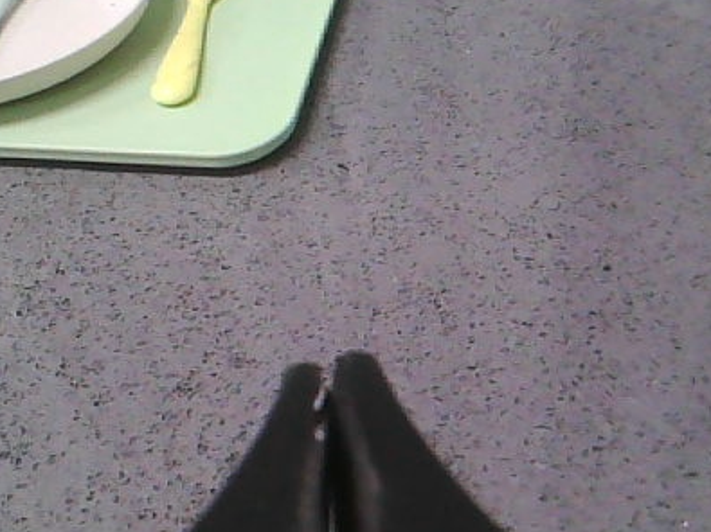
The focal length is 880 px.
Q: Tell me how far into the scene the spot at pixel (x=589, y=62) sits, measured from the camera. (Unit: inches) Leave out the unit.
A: 17.8
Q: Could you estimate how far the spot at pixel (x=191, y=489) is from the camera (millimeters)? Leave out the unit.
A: 296
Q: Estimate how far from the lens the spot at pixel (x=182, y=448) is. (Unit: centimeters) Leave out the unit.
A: 30.7
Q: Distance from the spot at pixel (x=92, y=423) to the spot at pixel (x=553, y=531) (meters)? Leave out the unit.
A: 0.158
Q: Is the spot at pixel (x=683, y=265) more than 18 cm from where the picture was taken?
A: Yes
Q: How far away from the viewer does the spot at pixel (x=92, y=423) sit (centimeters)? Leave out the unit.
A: 31.6
